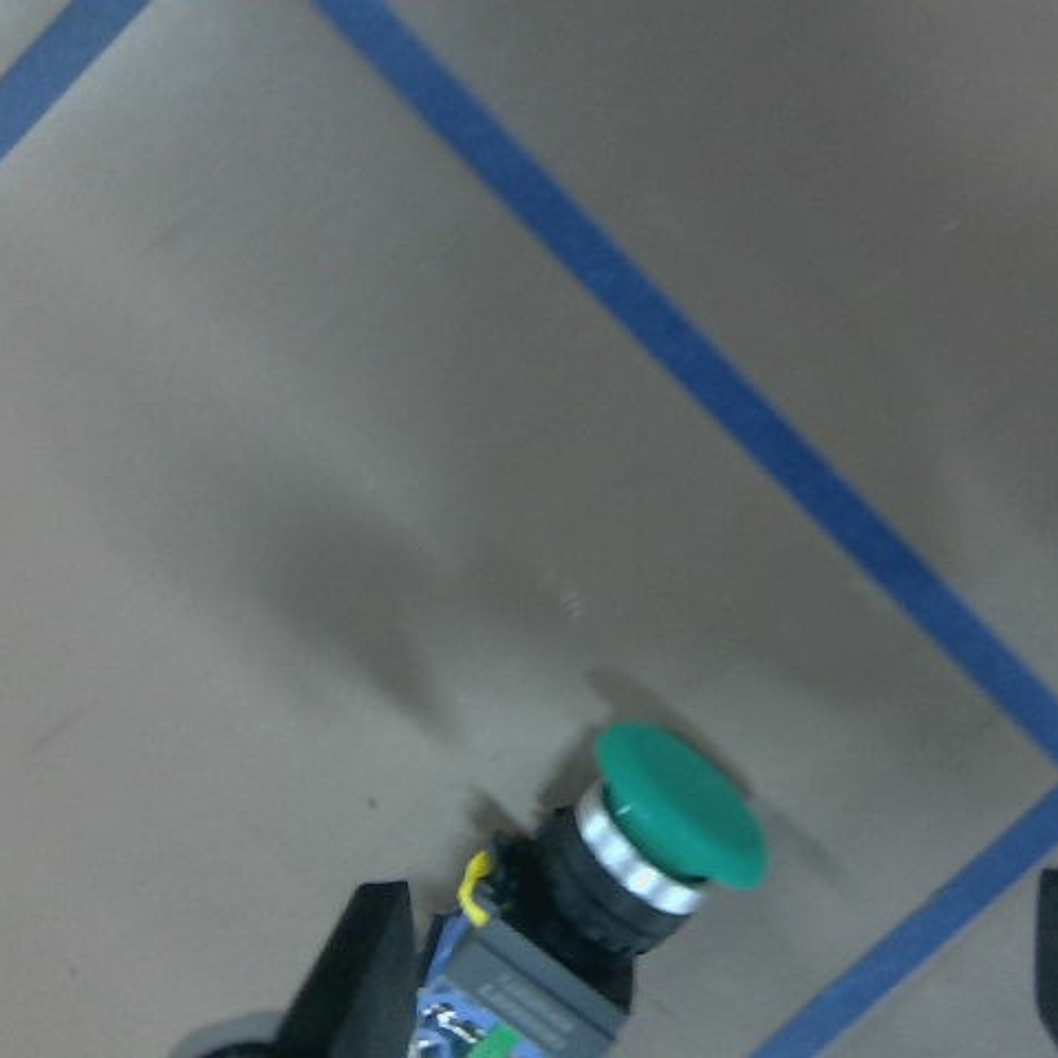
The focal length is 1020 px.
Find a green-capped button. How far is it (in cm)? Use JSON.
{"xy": [671, 803], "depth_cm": 18.4}
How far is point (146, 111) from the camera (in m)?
0.19
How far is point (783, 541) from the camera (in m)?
0.20
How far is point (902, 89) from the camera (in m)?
0.19
